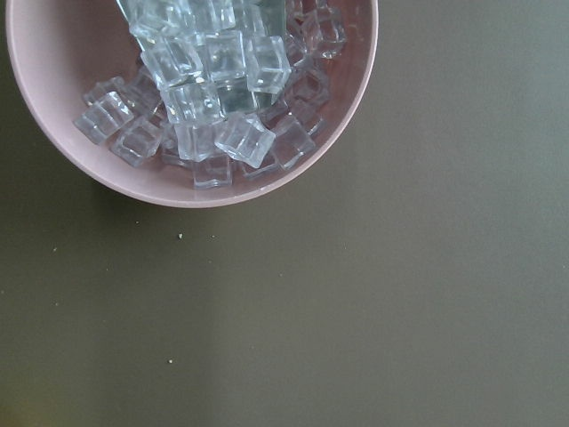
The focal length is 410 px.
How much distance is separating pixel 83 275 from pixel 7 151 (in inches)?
4.42

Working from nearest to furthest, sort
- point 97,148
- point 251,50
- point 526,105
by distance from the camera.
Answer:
point 251,50
point 97,148
point 526,105

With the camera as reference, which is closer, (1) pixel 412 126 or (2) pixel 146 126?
(2) pixel 146 126

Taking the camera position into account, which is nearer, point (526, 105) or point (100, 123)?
point (100, 123)

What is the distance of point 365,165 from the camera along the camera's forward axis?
319 mm

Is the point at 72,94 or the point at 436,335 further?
the point at 436,335

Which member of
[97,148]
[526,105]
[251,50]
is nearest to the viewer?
[251,50]

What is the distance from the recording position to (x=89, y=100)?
264 millimetres

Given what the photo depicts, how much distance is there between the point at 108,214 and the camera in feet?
1.051

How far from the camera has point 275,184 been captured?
224mm

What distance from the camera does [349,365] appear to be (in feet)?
1.068

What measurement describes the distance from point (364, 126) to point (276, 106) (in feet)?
0.288

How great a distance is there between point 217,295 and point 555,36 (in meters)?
0.331

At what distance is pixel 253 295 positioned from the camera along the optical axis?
1.060 ft

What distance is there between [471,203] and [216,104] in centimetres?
21.0

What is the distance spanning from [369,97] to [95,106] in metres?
0.194

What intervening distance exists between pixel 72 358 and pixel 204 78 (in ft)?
0.804

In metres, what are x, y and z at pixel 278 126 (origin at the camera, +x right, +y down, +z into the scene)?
(-0.004, -0.052, 0.249)

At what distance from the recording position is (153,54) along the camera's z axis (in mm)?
230

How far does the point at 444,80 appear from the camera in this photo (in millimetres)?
317

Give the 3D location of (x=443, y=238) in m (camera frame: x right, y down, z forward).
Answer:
(0.123, 0.021, 0.322)

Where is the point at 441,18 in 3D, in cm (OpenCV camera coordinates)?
(12.0, -14.9, 31.5)

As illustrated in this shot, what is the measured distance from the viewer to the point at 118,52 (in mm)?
294
